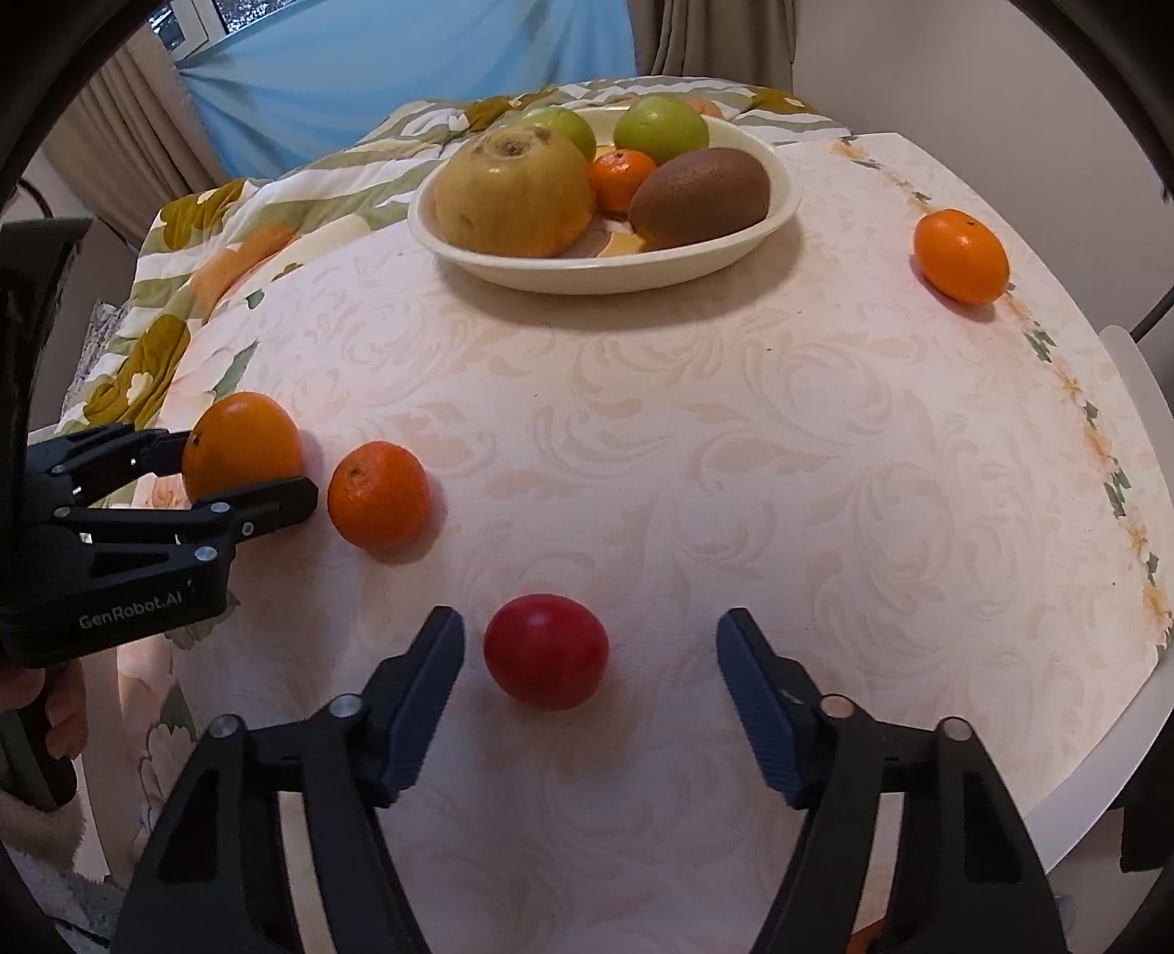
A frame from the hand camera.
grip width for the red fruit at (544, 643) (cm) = 3.2
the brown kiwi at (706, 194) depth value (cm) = 14.2
